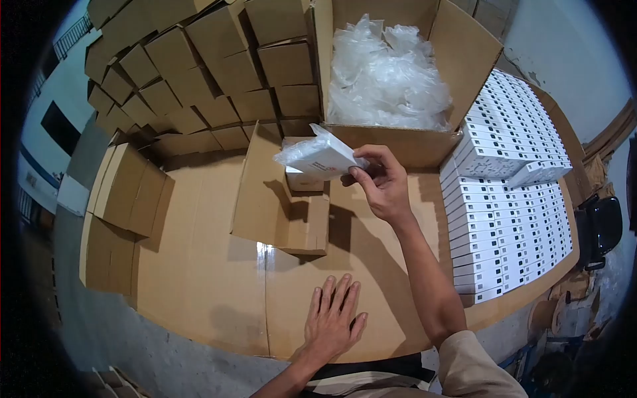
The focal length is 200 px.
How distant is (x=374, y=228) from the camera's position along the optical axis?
430 mm

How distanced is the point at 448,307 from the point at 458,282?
11.7 centimetres

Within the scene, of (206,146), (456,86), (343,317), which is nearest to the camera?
(343,317)

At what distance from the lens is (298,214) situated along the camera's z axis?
43.8cm

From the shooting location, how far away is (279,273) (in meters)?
0.388

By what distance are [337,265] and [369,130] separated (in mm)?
276

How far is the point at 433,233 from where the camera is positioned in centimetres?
42.0

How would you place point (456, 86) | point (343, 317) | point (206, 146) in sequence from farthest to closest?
point (206, 146) → point (456, 86) → point (343, 317)

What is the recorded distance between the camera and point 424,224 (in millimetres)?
433

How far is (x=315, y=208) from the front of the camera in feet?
1.460

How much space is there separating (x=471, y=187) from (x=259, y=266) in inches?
19.57

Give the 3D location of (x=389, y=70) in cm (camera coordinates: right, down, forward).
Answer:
(12.6, -25.1, 38.2)

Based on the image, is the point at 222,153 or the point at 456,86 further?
the point at 222,153

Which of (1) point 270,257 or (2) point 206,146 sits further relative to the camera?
(2) point 206,146

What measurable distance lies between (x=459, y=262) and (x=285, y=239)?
37.9 centimetres

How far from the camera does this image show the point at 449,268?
380 mm

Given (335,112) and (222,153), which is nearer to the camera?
(335,112)

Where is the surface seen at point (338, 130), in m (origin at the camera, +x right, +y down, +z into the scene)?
(0.012, -0.101, 0.368)

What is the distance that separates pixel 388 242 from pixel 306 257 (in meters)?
0.177

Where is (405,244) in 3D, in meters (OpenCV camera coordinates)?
(0.118, 0.095, 0.303)

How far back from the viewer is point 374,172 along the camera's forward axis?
0.333m

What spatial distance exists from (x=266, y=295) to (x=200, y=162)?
39.9 cm

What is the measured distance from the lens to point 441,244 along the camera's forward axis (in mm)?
409
